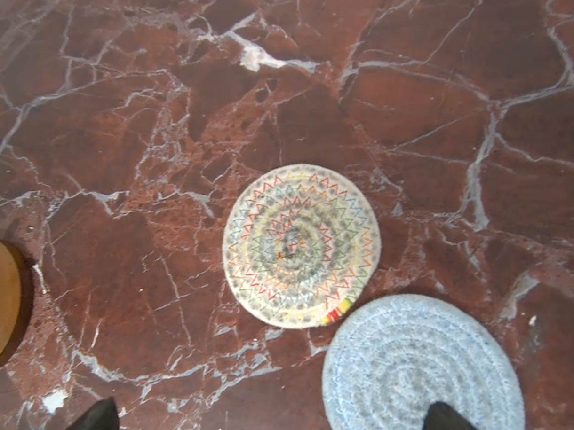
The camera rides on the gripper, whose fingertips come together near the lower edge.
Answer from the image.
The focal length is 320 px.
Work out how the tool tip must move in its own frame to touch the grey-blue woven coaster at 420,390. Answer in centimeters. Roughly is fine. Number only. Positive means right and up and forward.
+9, -7, +6
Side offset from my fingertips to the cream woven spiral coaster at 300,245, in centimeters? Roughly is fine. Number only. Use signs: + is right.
+2
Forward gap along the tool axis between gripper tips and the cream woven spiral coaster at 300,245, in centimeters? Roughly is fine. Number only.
13
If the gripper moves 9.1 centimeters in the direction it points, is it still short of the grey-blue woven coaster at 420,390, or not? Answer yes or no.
No.
